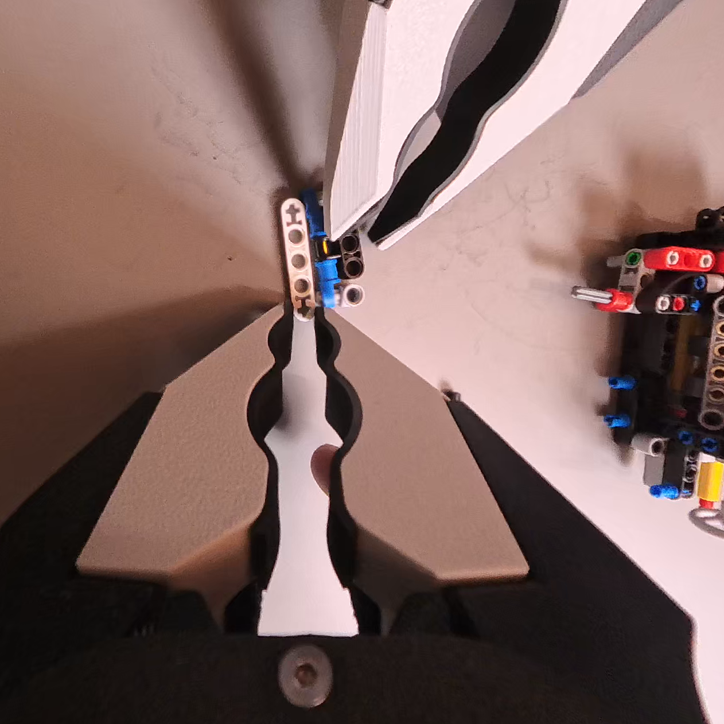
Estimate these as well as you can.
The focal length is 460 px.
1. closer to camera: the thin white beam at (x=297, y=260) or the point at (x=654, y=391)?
The thin white beam at (x=297, y=260)
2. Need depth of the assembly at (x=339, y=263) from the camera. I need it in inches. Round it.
Approximately 6 in
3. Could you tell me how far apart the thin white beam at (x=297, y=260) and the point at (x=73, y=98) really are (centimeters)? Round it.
Approximately 8 cm
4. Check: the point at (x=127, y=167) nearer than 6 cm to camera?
No
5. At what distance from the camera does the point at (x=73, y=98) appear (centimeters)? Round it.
Approximately 12 cm
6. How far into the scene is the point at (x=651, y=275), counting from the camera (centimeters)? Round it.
Approximately 18 cm
